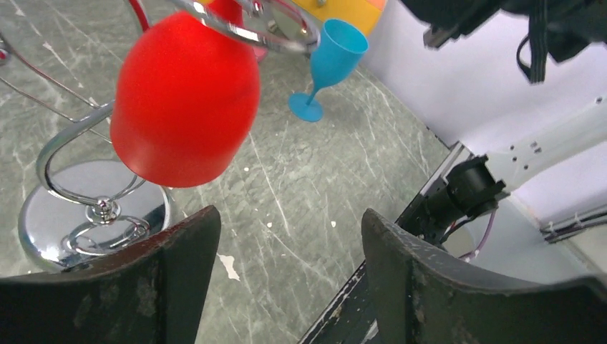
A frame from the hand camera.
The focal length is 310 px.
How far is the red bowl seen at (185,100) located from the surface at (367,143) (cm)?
Approximately 51.9 centimetres.

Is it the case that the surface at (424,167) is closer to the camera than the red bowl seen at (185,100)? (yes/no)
No.

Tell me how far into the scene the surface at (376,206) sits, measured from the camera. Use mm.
Approximately 546 millimetres.

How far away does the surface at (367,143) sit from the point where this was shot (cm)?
Approximately 63.2 centimetres.

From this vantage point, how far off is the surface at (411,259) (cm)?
Approximately 8.3 centimetres.

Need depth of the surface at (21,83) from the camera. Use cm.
Approximately 39.9 centimetres.

